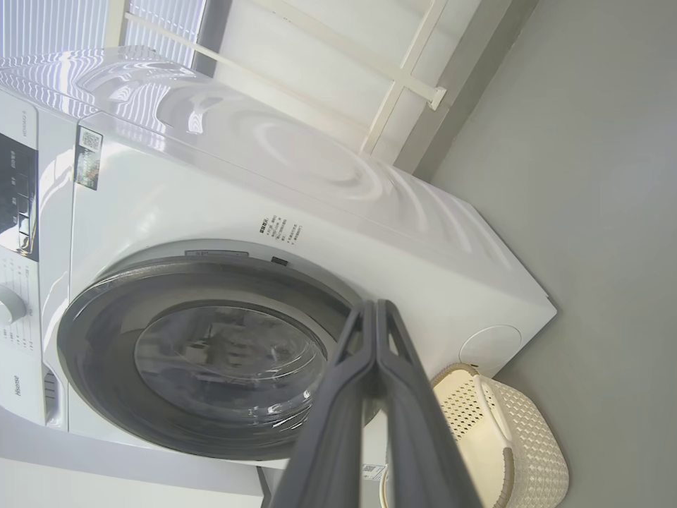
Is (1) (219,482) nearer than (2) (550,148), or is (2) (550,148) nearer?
(2) (550,148)

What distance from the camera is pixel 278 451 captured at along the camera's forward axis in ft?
2.030

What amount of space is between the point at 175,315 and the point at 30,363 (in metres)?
0.273

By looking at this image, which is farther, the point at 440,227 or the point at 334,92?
the point at 334,92

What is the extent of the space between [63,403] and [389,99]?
3.342 feet

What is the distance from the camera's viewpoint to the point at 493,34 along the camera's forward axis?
0.903 m

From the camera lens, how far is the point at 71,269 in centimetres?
43.7

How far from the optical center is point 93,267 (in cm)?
43.4

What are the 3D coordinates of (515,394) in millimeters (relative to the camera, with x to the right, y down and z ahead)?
(256, 204, 481)

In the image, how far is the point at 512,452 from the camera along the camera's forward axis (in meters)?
0.380

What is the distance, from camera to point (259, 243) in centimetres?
42.3

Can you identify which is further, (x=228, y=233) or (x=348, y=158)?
(x=348, y=158)

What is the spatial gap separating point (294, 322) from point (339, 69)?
0.855m

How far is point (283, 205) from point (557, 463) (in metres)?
0.472

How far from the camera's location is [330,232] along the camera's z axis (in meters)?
0.415

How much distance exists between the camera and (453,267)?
45.4cm

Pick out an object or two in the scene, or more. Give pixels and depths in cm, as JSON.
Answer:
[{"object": "door", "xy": [225, 353], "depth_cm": 55.0}]

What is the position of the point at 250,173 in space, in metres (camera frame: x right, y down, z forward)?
(-0.103, -0.094, 0.412)
